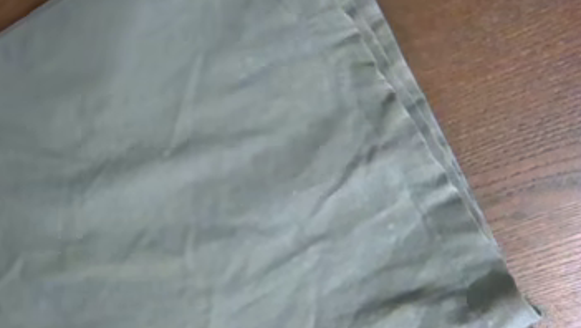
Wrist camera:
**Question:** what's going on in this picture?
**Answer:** a wrinkled grey-green cloth is lying on a brown wooden surface.

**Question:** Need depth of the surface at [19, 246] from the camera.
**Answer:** 12.0 inches

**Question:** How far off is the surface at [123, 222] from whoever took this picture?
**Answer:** 11.5 inches

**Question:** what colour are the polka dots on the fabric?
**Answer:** no polka dots, it's plain

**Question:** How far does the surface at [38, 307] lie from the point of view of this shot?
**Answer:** 12.2 inches

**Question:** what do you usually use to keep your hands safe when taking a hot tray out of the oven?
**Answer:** oven mitts

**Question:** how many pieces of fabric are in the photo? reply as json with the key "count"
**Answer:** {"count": 1}

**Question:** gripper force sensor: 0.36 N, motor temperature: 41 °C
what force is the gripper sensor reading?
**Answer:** the gripper force sensor reads 0.36 N.

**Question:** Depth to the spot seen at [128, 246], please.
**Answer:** 11.6 inches

